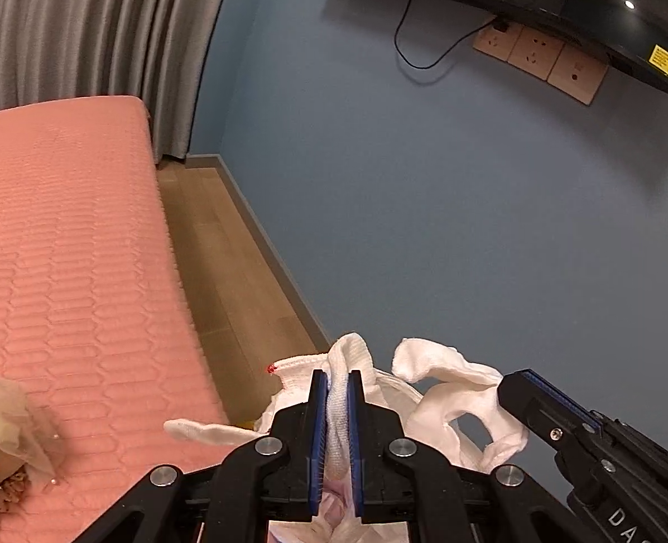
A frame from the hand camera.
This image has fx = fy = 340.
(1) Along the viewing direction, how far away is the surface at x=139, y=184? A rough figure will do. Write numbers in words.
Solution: fifty-five centimetres
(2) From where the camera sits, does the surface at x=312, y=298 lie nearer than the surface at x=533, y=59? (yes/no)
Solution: no
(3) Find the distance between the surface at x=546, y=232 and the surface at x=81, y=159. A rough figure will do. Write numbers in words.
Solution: eighty-nine centimetres
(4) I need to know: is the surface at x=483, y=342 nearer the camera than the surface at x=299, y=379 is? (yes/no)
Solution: no
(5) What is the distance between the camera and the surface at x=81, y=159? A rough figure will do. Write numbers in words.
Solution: fifty-five centimetres
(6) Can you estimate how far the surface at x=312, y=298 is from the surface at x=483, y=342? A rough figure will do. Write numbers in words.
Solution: fifty-nine centimetres
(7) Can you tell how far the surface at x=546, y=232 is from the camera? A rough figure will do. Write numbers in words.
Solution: forty-eight centimetres
